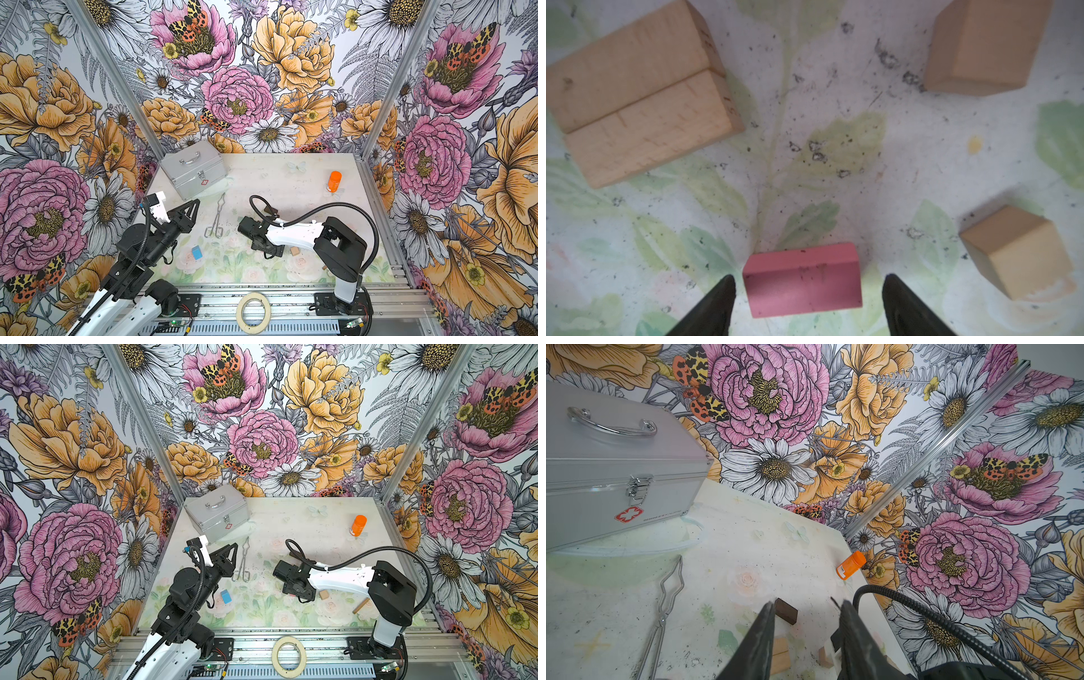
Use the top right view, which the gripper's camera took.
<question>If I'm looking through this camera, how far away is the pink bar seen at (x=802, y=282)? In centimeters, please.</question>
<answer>around 9.5cm</answer>
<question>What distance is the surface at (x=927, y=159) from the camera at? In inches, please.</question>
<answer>around 3.8in</answer>
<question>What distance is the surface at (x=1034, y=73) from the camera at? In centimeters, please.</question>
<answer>around 8.7cm</answer>
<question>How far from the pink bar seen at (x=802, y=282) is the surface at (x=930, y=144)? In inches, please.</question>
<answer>around 3.6in</answer>
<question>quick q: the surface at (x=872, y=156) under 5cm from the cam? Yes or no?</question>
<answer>no</answer>
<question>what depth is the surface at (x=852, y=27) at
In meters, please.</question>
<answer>around 0.085m</answer>
